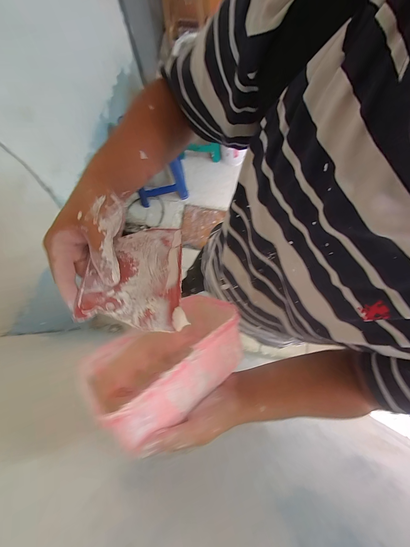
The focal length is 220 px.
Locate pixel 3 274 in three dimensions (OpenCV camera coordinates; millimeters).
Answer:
(-721, 2, 787)

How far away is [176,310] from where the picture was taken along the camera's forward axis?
9.06 inches

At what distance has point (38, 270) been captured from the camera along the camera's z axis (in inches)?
36.44

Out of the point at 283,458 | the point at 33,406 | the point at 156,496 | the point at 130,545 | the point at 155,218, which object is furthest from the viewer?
the point at 155,218

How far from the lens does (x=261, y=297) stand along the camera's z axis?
0.350 m

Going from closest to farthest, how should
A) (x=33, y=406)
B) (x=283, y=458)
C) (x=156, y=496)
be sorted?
1. (x=156, y=496)
2. (x=283, y=458)
3. (x=33, y=406)

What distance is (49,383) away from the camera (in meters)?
0.730

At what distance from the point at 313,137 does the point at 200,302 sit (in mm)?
241

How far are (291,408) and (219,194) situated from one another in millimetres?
1521

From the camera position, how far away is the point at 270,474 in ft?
0.925

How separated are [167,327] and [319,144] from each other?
21.2 centimetres

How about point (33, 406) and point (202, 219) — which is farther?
point (202, 219)

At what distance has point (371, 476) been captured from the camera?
1.007 ft

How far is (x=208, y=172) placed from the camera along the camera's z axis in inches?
61.75

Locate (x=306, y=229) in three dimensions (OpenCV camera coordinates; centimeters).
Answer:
(9.8, -4.3, 21.4)

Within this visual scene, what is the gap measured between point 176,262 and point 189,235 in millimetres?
1355

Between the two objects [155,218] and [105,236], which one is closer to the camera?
[105,236]

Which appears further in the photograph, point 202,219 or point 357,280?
point 202,219

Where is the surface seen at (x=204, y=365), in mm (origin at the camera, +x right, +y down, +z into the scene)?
(-1, 100, 240)

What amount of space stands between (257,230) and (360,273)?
0.130 m

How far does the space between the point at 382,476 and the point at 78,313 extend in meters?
0.457

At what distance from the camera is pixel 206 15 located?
1836mm

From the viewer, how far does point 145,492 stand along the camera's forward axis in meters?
0.219
